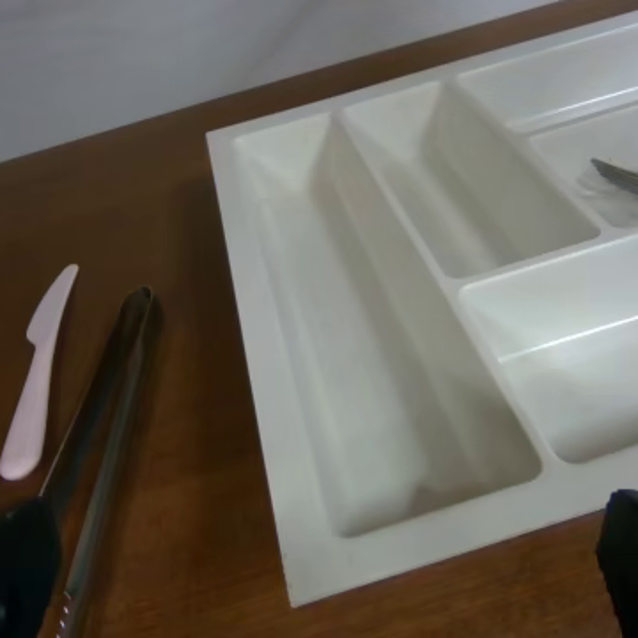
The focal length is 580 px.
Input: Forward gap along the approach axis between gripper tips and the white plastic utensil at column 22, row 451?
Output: 16.5 centimetres.
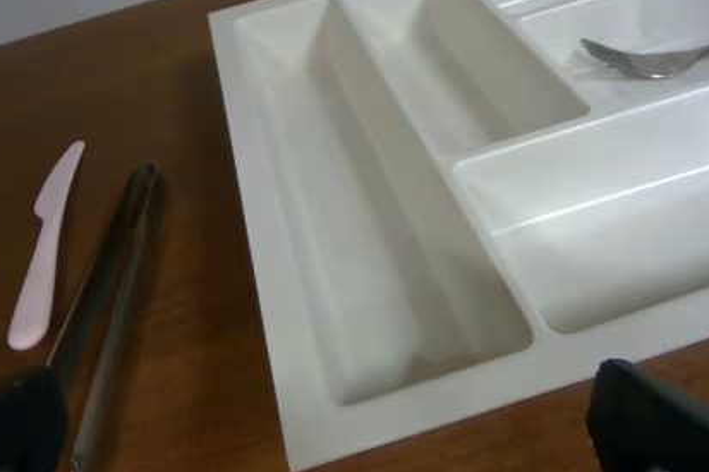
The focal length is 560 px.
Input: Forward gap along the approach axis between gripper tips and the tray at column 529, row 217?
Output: 17.5 centimetres.
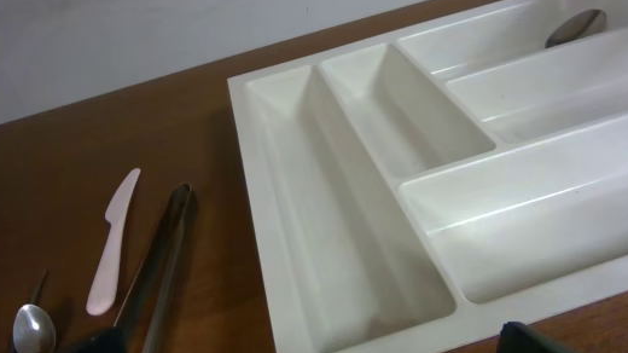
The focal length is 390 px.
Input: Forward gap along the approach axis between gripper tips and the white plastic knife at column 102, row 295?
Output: 16.2 centimetres.
